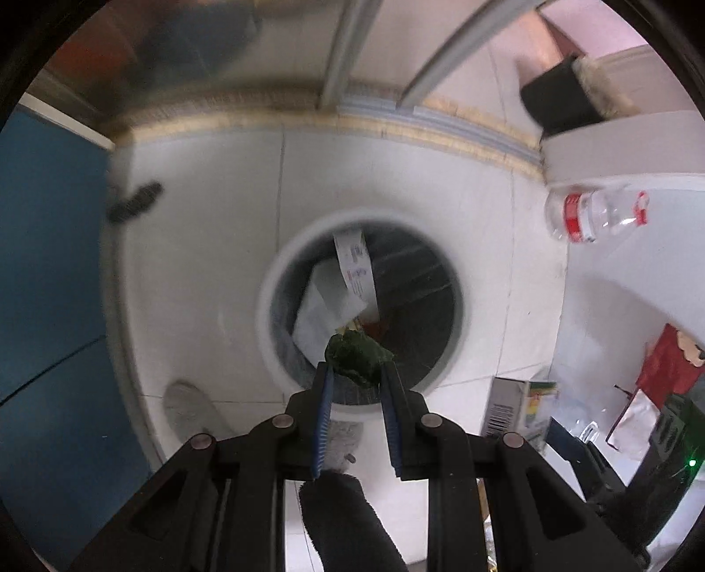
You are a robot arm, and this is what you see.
I'm trying to figure out if pixel (423, 77) or pixel (280, 406) is closer to the camera. Which? Answer: Pixel (423, 77)
How do pixel (480, 397) and pixel (417, 350) compare, which is closer to the camera? Answer: Pixel (417, 350)
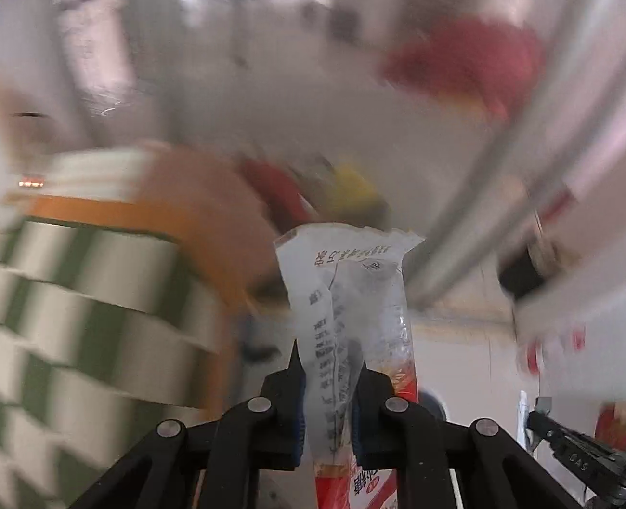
I'm trying to figure out if pixel (206, 276) or pixel (440, 284) is closer to the camera. Which? Answer: Pixel (206, 276)
How do pixel (411, 143) and pixel (348, 185) compare, which is closer to the camera? Answer: Pixel (411, 143)
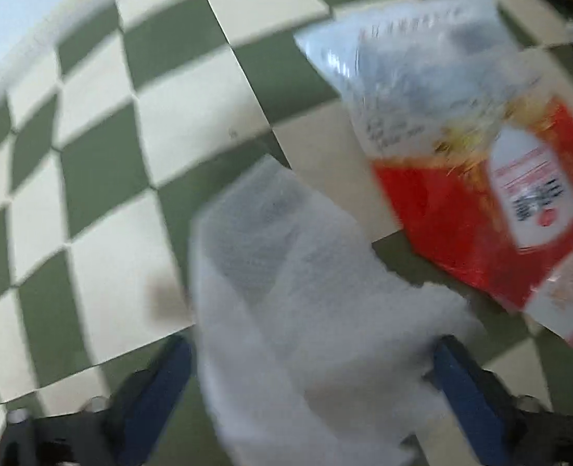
I'm trying to figure out if pixel (206, 13) or pixel (407, 134) is closer to the camera. Which? Answer: Pixel (407, 134)
How do pixel (252, 327) and pixel (298, 58) compare, which is closer to the camera? Answer: Pixel (252, 327)
